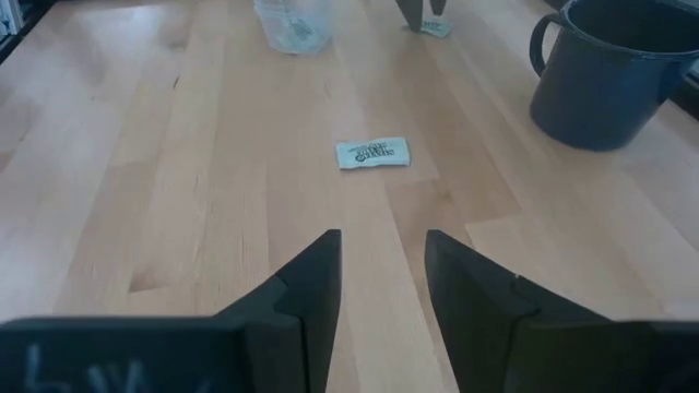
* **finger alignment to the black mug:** right by 6.8 inches, up by 2.5 inches
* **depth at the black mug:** 9.2 inches
